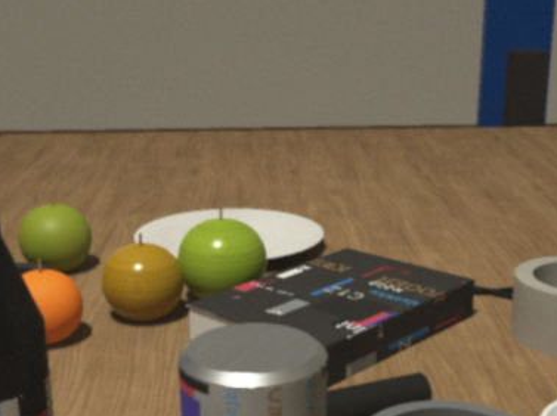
The z-distance from the camera to the spot at pixel (67, 257) is 89.7 cm.
The estimated depth of the spot at pixel (321, 356) from the camera is 42.6 cm.
The camera is separated from the spot at pixel (68, 219) by 90.0 cm.
